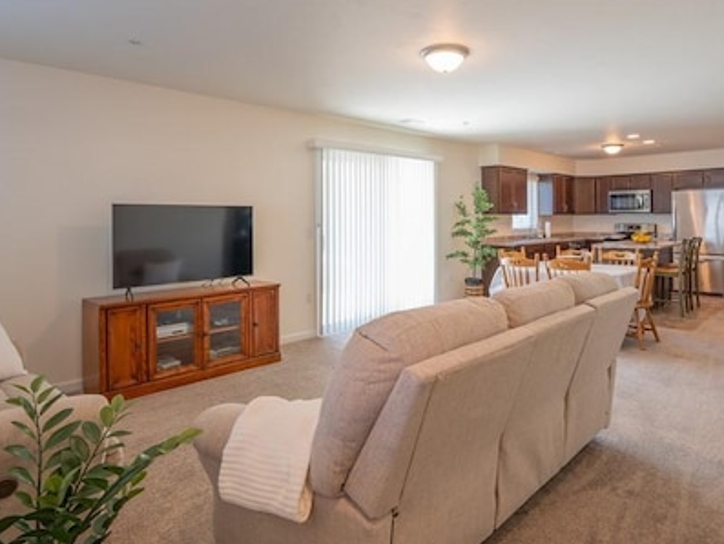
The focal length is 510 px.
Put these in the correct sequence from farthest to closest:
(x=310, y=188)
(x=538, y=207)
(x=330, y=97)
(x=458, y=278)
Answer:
(x=538, y=207) > (x=458, y=278) > (x=310, y=188) > (x=330, y=97)

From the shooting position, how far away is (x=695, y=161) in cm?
803

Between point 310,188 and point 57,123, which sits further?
point 310,188

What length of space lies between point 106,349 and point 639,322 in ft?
15.4

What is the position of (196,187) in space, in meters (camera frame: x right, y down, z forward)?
(-1.46, -0.77, 4.71)

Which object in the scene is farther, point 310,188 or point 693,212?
point 693,212

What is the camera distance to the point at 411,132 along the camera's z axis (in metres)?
6.47

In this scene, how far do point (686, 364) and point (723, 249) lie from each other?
4402mm

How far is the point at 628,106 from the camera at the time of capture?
4.86 metres

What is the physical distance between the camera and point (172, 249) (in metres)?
4.28

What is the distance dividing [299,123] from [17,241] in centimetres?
271

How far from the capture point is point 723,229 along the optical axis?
7.47m

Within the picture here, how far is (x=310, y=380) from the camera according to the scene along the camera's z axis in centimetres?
423

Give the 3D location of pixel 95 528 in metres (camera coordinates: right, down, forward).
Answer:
(-0.63, 0.60, 1.32)

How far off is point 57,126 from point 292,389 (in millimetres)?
2616

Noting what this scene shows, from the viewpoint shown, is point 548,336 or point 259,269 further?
point 259,269

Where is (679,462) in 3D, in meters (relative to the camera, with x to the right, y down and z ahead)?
(1.67, 1.00, 2.62)

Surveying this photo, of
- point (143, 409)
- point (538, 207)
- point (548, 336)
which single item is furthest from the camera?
point (538, 207)

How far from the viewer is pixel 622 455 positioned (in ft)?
8.98

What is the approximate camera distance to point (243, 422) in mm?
1698

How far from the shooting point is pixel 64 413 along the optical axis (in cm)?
146

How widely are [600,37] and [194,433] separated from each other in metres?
3.16

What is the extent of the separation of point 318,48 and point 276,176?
2.04 meters
